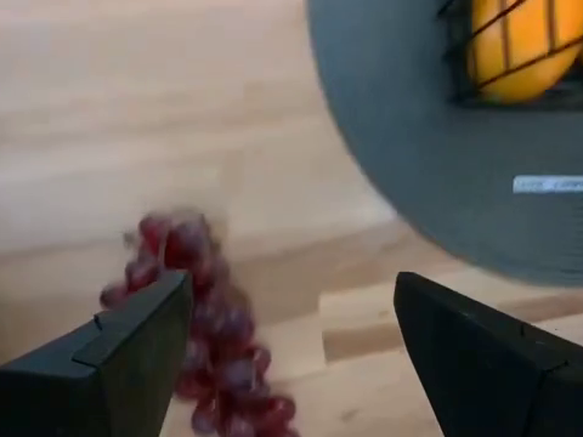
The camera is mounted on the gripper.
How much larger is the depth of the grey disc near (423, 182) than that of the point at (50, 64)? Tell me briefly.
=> Looks like 1.7 inches.
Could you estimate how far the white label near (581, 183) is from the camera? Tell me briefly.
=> 10.5 inches.
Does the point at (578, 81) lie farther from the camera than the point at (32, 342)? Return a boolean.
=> true
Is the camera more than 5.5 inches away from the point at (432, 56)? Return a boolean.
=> true
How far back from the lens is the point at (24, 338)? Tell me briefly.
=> 8.4 inches or so.
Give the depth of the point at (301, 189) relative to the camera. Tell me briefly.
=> The point at (301, 189) sits about 9.2 inches away.
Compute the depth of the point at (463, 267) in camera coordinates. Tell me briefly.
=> The depth is 10.1 inches.
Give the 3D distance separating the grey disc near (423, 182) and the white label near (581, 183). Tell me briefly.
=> It's about 4.3 inches.
